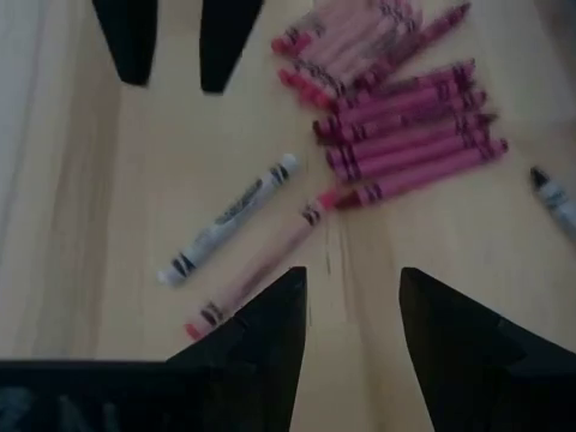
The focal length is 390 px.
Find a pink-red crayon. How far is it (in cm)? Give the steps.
Position in the image: (403, 181)
Edges: (336, 205), (507, 144)
Size in the image = √((507 - 336)² + (205 - 144)²) = 182 px
Physical size ≈ 9.1 cm
Distance = focal length · physical size / size in the image = 390 · 9.1 / 182 = 19.5 cm
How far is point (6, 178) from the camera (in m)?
0.189
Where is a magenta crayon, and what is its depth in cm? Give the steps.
Position in the image: (413, 137)
Edges: (326, 158), (494, 117)
Size in the image = √((494 - 326)² + (158 - 117)²) = 173 px
Physical size ≈ 9.1 cm
Distance = focal length · physical size / size in the image = 390 · 9.1 / 173 = 20.5 cm
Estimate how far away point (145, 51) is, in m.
0.122
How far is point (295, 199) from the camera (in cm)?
18.6
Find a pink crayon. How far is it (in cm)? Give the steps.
Position in the image: (225, 304)
Edges: (191, 336), (335, 191)
Size in the image = √((335 - 191)² + (336 - 191)²) = 204 px
Physical size ≈ 8.9 cm
Distance = focal length · physical size / size in the image = 390 · 8.9 / 204 = 17.0 cm
